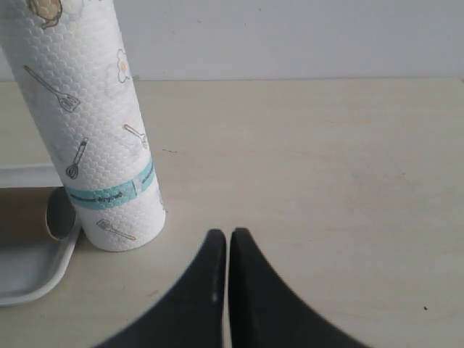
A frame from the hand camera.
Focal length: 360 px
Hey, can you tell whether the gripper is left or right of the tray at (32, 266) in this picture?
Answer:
right
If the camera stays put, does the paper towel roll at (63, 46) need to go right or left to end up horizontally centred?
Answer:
right
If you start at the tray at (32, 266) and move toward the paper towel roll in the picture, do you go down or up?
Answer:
up
